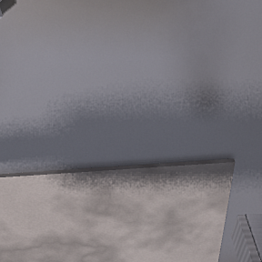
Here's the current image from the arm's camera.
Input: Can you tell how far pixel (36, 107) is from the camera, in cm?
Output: 13.2 centimetres
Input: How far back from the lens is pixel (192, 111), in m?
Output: 0.138 metres
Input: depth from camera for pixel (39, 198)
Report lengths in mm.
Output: 158 millimetres
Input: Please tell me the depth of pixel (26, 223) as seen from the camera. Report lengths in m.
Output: 0.168 metres
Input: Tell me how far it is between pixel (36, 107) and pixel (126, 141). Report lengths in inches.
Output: 1.3 inches
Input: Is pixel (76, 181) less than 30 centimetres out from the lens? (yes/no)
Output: yes
